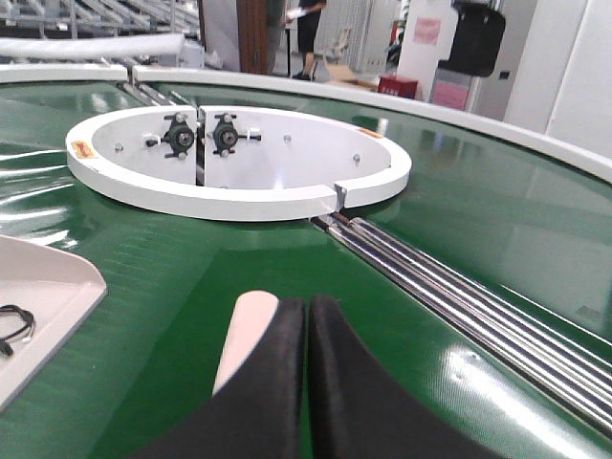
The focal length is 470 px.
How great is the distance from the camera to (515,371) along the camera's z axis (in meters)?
0.450

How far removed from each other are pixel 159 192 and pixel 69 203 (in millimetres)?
131

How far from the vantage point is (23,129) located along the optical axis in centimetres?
93.8

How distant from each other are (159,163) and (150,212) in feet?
1.450

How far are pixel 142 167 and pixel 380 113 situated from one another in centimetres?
83.4

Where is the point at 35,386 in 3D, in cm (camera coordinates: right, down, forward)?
(-20.7, 13.3, 36.7)

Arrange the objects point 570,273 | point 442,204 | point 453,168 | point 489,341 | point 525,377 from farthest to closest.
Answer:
point 453,168 > point 442,204 > point 570,273 > point 489,341 > point 525,377

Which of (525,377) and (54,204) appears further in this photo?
(54,204)

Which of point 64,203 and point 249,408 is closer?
point 249,408

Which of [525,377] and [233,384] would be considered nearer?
[233,384]

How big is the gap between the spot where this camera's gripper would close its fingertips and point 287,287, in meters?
0.417

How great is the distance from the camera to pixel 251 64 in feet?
6.968

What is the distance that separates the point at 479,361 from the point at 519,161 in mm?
866

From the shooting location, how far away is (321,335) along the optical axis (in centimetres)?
9.7

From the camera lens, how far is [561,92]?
3375 mm

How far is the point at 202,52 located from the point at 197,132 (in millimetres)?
1129

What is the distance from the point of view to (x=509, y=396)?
1.369 feet

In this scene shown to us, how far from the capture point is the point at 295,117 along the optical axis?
3.889 feet

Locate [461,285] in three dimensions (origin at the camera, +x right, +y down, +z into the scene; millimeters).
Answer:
(191, 89, 586)

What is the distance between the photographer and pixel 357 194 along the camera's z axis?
748 millimetres

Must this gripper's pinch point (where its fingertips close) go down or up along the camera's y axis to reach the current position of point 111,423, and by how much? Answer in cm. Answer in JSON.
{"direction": "down", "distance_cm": 12.1}

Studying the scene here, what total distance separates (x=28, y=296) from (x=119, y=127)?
1.832 ft

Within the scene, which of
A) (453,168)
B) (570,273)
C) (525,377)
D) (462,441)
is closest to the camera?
(462,441)

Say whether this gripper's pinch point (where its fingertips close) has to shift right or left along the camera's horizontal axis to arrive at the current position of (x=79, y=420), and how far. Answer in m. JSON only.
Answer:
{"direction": "left", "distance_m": 0.162}

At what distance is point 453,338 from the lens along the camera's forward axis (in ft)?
1.589

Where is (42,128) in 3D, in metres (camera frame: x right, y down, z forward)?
(-0.528, -0.171, 0.959)

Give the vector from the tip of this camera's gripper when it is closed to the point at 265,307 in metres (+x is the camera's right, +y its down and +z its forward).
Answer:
(-0.034, 0.048, 0.275)
